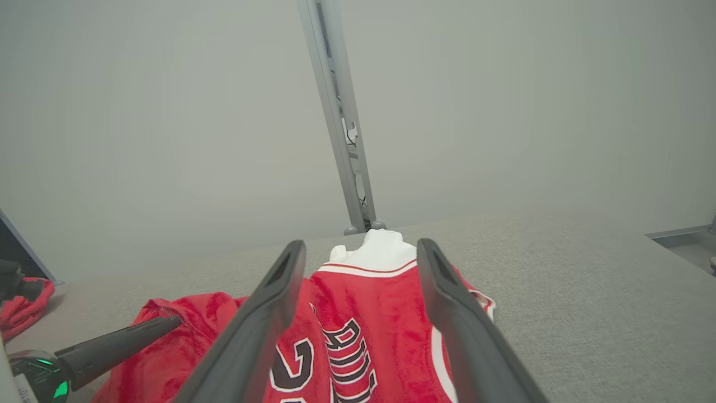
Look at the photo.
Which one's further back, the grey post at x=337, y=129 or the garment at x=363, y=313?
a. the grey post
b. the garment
a
